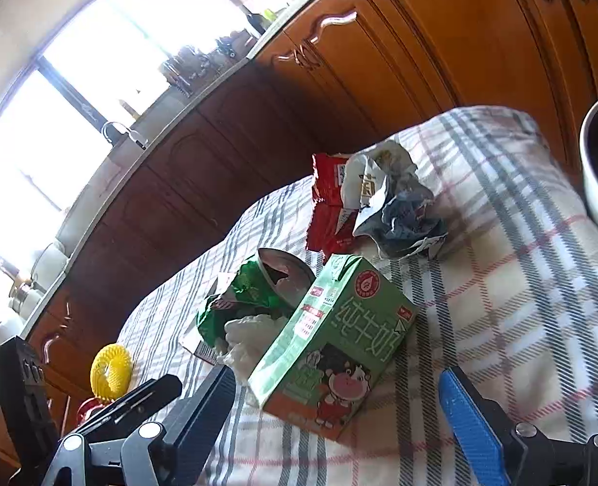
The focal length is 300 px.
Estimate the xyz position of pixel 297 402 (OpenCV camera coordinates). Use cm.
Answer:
(-0.2, 7.2, 12.4)

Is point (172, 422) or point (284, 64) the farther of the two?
point (284, 64)

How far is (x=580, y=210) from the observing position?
0.100m

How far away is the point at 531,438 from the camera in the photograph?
51 mm

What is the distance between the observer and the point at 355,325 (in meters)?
0.134

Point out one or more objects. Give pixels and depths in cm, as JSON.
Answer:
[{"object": "can", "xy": [250, 288], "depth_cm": 17.7}, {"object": "green milk carton", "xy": [338, 343], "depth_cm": 13.0}]

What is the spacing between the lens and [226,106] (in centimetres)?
133.2

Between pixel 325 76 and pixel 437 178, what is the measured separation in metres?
0.988

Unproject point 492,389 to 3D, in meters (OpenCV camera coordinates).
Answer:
(0.081, 0.060, 0.097)

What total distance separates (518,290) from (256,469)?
0.180 meters

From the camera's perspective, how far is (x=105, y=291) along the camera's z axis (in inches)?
52.79

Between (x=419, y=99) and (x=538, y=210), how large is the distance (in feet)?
2.567

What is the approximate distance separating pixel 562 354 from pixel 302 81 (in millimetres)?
1297

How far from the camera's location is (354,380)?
13.2 cm

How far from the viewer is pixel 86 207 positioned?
5.290 ft

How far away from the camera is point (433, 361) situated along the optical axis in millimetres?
125

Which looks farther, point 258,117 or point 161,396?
point 258,117

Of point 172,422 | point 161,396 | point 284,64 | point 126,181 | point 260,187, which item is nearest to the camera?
point 172,422
